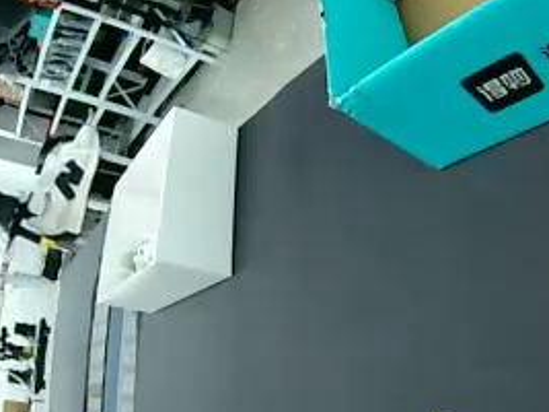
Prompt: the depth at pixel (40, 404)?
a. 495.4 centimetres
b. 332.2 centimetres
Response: b

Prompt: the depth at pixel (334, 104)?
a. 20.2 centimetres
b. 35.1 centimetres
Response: b

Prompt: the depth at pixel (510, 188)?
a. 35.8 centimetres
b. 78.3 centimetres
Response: a

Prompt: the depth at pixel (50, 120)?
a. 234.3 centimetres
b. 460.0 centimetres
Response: b

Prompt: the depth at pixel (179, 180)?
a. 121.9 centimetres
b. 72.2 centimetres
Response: b

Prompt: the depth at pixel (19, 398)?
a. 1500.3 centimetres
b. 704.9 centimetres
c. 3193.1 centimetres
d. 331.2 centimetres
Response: d

